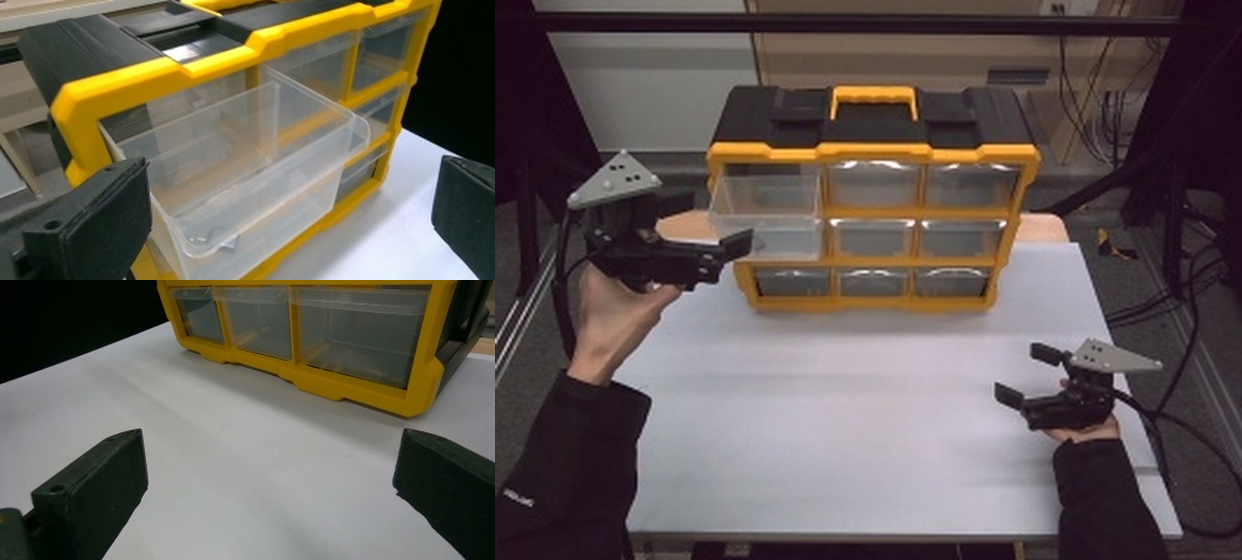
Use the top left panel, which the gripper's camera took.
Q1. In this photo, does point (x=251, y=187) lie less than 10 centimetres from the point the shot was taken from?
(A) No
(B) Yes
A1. (A)

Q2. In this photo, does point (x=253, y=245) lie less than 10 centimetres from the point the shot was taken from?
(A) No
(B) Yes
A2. (A)

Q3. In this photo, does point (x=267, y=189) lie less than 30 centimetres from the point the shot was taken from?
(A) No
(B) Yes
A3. (B)

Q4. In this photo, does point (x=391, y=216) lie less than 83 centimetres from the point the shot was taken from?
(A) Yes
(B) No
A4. (A)

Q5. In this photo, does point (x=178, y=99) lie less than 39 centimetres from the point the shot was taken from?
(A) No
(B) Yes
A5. (B)

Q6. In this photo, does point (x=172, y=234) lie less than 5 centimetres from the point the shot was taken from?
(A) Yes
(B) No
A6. (B)

